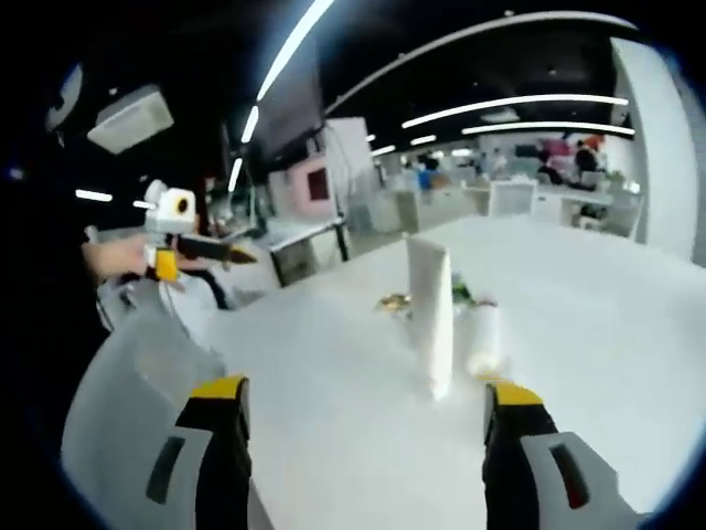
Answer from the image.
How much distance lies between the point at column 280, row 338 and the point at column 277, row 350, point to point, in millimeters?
I'd say 38mm.

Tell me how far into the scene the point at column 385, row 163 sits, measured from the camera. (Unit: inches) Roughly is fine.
That's 182in.

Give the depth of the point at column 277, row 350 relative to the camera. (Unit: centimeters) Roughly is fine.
39cm.

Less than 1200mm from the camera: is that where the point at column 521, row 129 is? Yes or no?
No.

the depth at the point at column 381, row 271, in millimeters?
Close to 647mm.

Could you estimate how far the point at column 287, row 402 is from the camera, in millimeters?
The point at column 287, row 402 sits about 278mm away.

